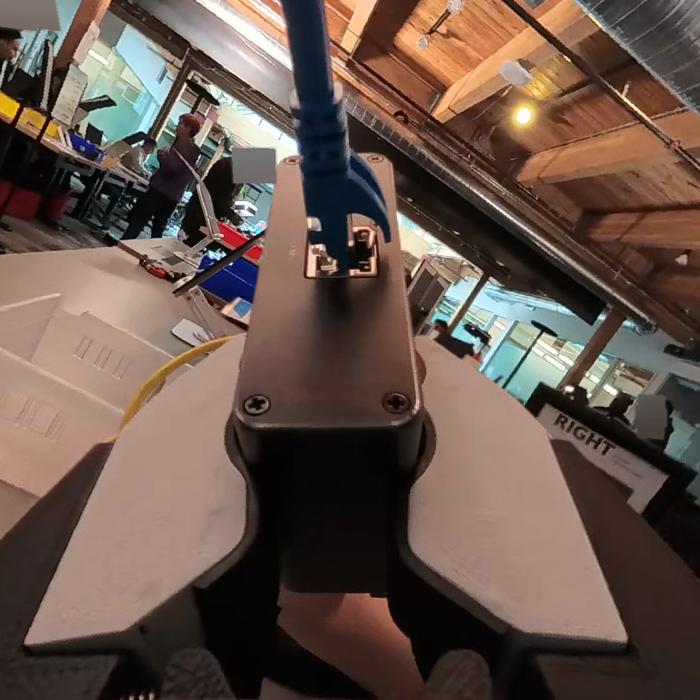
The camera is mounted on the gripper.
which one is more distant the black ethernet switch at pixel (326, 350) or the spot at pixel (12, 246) The spot at pixel (12, 246) is more distant.
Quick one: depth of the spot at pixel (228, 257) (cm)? 120.4 centimeters or so.
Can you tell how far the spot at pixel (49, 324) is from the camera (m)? It's about 0.566 meters away.
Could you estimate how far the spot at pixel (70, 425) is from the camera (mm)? Estimated at 395 millimeters.
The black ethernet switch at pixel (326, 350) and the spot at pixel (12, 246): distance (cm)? Estimated: 430.5 centimeters.
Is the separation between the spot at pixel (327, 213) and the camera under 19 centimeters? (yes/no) Yes.
